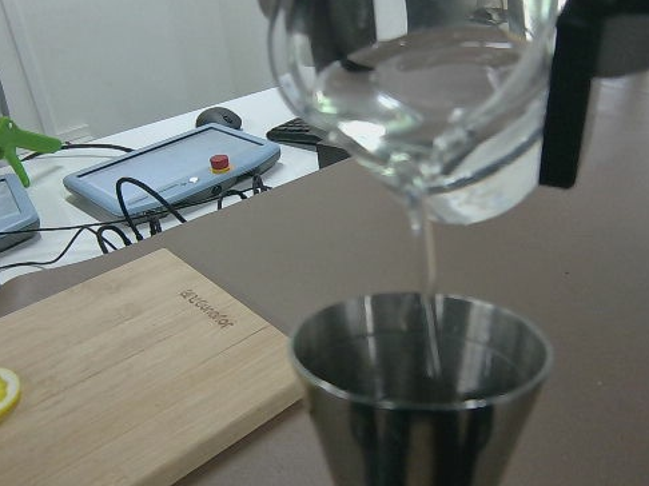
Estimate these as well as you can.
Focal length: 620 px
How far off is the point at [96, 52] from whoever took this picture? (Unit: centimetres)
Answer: about 242.7 centimetres
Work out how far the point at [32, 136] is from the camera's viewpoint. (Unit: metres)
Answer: about 1.097 metres
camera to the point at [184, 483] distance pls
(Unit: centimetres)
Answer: about 36.9 centimetres
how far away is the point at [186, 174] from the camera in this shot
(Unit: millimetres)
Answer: about 986 millimetres
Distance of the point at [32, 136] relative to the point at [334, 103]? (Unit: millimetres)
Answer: about 1122 millimetres
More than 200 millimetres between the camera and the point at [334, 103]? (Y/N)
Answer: N
